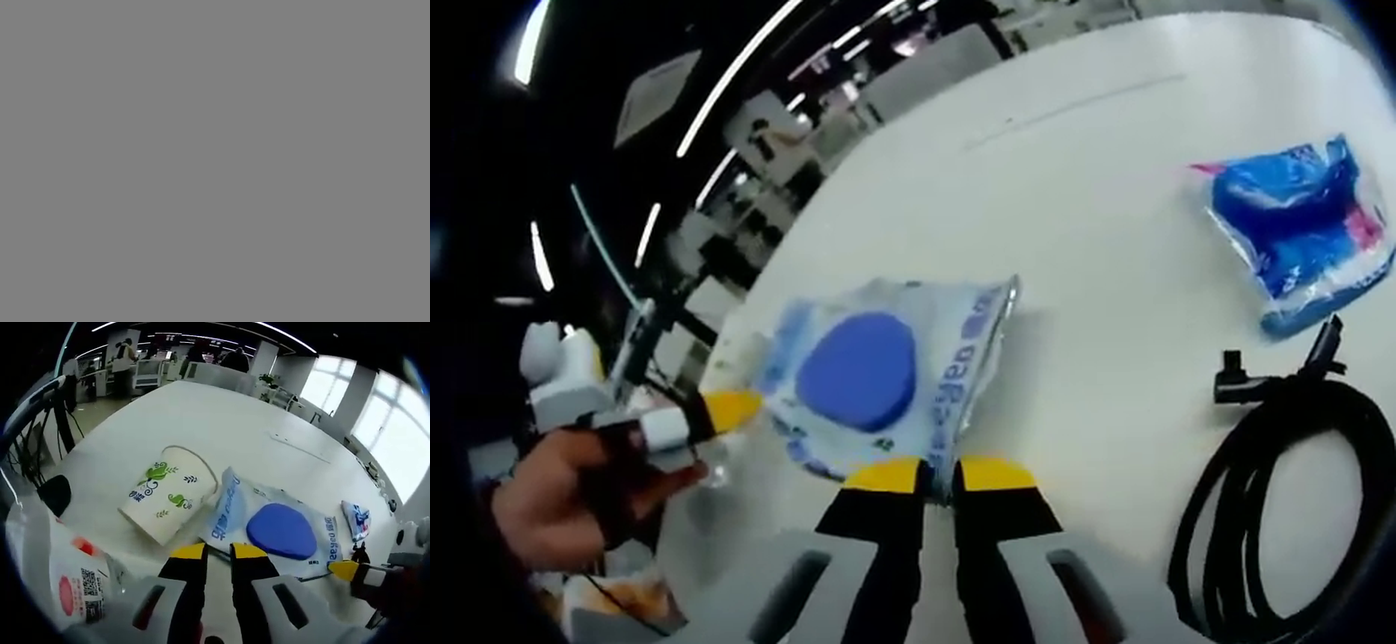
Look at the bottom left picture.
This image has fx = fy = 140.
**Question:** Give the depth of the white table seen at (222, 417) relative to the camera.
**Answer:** 38.0 cm

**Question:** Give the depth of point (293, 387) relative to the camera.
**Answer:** 354.2 cm

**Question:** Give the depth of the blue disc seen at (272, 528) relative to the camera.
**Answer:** 15.5 cm

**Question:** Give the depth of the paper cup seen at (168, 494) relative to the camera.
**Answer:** 10.2 cm

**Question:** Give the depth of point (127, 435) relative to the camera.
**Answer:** 22.5 cm

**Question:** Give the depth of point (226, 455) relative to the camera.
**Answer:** 25.1 cm

